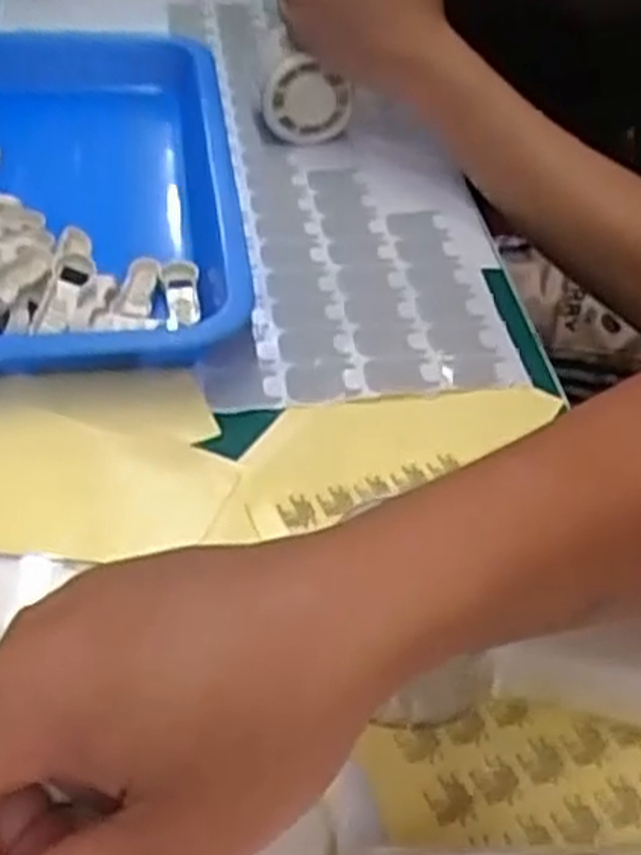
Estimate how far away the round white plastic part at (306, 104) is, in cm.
61.1
